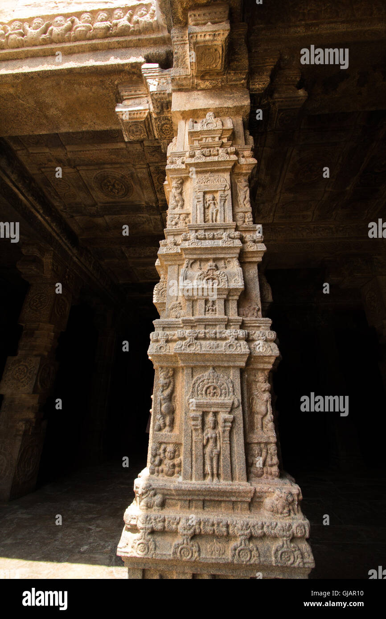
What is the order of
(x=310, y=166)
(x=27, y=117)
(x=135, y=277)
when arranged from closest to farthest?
1. (x=27, y=117)
2. (x=310, y=166)
3. (x=135, y=277)

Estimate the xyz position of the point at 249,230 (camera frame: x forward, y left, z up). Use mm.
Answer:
(2559, -487, 684)

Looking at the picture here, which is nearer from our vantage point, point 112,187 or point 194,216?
point 194,216

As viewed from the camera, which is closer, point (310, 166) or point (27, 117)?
point (27, 117)

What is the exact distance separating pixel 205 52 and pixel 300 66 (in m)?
1.11

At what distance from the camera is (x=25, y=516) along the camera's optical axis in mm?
4113

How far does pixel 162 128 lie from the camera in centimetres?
352

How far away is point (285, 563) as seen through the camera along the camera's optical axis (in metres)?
1.63

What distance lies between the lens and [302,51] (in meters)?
3.16

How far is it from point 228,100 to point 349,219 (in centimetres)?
404

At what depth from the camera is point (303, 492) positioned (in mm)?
5273

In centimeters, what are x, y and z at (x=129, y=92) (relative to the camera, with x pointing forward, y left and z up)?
(346, 74, 254)

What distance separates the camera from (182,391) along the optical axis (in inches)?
82.0

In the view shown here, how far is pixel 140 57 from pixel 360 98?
103 inches

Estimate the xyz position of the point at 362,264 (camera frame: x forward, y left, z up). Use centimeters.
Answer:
(666, -382, 101)

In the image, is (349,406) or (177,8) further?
(349,406)

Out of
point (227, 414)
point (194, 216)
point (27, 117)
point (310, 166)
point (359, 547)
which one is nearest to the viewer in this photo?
point (227, 414)

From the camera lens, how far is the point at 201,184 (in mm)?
2760

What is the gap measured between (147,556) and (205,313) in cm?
153

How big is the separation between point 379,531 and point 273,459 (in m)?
2.95

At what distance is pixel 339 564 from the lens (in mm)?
2748

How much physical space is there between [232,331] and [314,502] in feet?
13.9

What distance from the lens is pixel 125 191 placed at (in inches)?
209
